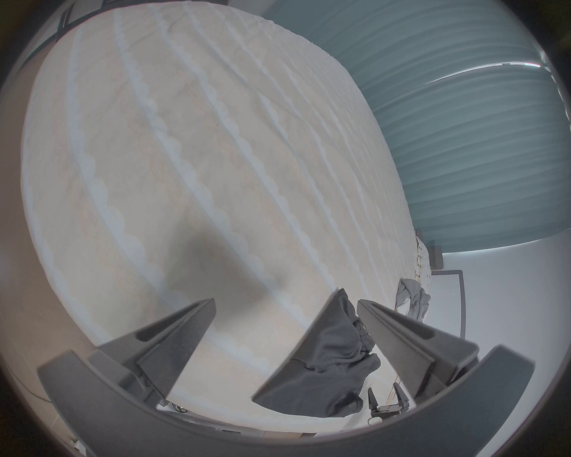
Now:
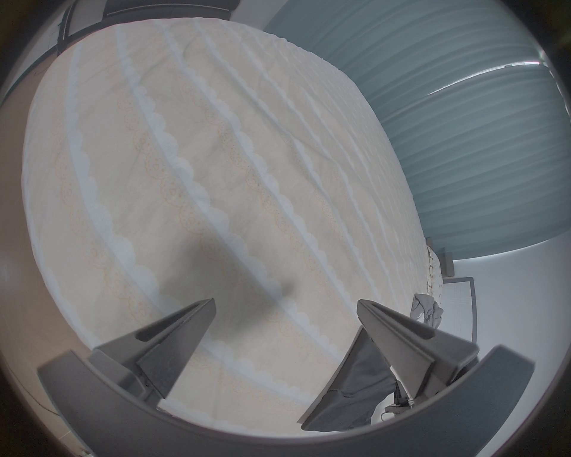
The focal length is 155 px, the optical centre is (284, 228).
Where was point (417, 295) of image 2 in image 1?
[403, 280]
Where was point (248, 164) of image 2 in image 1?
[209, 108]
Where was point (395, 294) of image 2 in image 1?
[377, 271]
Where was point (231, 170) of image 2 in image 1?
[191, 112]
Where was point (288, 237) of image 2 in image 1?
[241, 174]
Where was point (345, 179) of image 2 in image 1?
[317, 140]
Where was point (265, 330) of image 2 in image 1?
[205, 265]
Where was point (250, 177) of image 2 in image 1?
[209, 118]
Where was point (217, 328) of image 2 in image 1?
[151, 249]
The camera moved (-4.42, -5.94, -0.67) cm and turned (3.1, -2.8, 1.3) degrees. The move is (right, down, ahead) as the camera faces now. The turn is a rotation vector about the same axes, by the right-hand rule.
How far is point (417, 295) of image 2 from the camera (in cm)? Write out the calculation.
Same point in image 1: (403, 280)
Lens distortion: too large to triangulate
Depth ≈ 52.0 cm
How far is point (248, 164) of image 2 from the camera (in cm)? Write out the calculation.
Same point in image 1: (209, 108)
Lens distortion: too large to triangulate
Depth ≈ 15.9 cm
